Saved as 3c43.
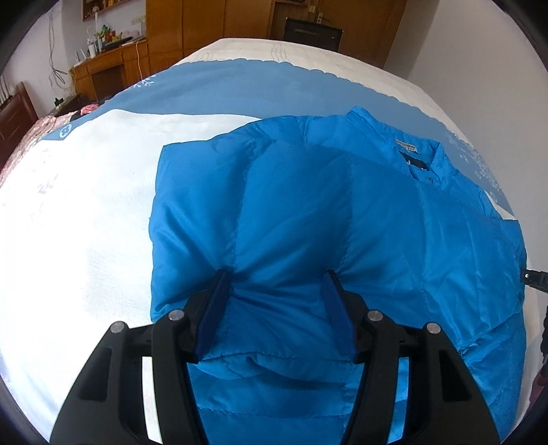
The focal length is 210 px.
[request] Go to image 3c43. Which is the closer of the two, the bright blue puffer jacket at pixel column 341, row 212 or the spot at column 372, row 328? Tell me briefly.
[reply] The spot at column 372, row 328 is closest.
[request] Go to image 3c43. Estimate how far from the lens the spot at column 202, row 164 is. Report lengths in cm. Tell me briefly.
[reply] About 12.0cm from the camera.
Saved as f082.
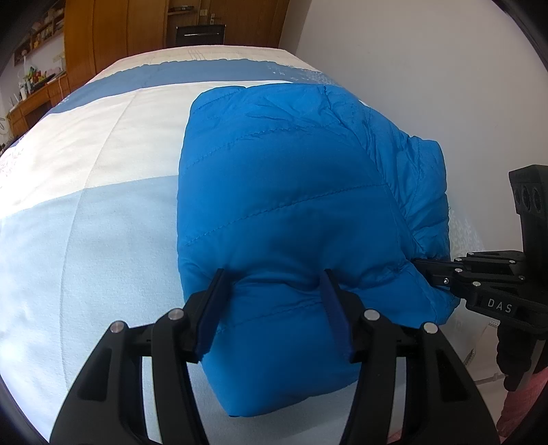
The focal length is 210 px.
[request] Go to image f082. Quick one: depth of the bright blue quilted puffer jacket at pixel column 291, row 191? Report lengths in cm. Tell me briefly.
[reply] It's about 13.4cm away.
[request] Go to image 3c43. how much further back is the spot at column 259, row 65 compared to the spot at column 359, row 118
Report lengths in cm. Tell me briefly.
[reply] by 14.0cm
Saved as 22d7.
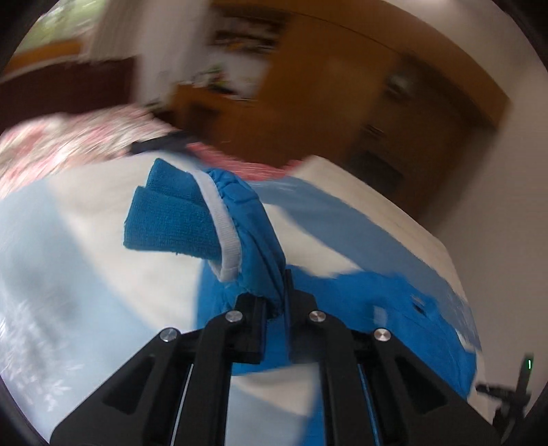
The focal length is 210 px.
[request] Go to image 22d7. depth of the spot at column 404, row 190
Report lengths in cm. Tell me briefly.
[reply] Estimated at 227.0cm.
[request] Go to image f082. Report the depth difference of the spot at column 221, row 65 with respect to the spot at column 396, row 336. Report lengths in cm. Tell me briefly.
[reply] It's 44.5cm farther away.
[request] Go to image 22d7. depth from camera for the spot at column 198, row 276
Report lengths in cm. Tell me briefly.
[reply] Roughly 27.4cm.
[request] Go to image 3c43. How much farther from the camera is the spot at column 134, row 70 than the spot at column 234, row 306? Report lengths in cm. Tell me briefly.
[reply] 118.5cm.
